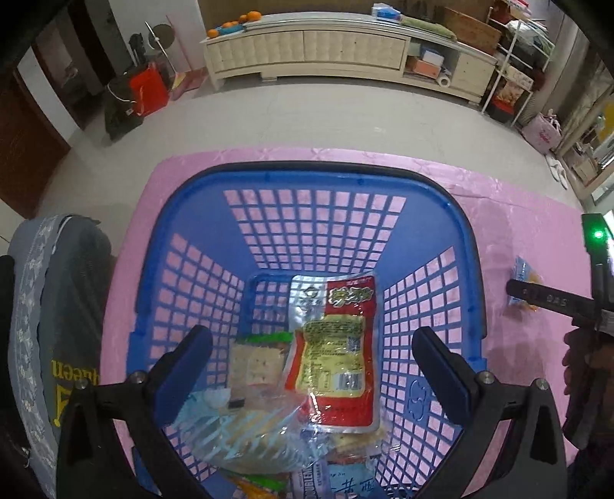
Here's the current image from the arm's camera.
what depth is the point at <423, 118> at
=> approximately 94.7 cm
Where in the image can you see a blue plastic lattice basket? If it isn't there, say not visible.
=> <434, 192>
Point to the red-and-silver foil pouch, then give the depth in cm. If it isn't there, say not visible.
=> <338, 346>, 17.8 cm
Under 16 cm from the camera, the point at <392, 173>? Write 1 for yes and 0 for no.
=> 1
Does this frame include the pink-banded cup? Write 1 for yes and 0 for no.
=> 0
